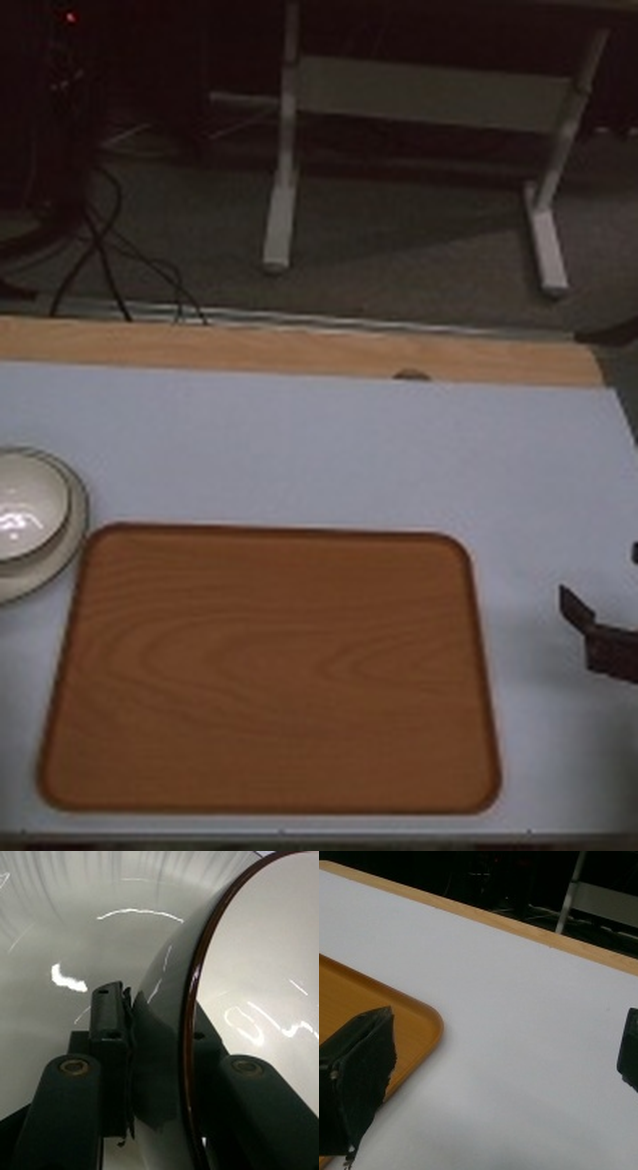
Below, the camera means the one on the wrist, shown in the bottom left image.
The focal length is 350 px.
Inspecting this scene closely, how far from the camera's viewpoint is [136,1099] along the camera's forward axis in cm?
8.7

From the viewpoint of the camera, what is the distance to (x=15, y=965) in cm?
11.4

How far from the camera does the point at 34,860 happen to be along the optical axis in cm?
11.1

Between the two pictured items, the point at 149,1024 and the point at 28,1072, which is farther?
the point at 28,1072

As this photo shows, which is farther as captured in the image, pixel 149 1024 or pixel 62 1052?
pixel 62 1052

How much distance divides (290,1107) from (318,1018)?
0.122 m

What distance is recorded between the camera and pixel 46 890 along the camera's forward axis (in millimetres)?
118

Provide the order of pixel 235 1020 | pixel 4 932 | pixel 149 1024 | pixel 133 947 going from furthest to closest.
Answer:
pixel 235 1020
pixel 133 947
pixel 4 932
pixel 149 1024

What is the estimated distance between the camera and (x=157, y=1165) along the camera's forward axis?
0.084 meters

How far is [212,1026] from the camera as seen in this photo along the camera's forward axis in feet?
0.296

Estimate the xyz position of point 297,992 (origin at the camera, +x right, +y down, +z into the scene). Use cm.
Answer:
(6.2, -0.8, 17.3)

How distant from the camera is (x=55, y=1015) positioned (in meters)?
0.123

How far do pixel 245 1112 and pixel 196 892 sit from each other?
4.43 inches

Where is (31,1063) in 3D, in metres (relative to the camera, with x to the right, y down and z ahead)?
(-0.043, 0.018, 0.115)

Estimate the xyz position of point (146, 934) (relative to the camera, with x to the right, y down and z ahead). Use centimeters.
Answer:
(-0.6, -3.1, 14.5)

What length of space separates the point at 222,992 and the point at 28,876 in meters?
0.096

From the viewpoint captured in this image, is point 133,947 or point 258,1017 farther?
point 258,1017

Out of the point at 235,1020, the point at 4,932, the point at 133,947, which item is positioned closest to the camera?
the point at 4,932

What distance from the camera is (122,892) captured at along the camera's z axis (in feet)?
0.454

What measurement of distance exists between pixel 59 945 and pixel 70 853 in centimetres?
3.3

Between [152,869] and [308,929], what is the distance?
0.067m

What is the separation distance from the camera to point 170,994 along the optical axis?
0.085 meters

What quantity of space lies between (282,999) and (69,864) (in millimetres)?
112
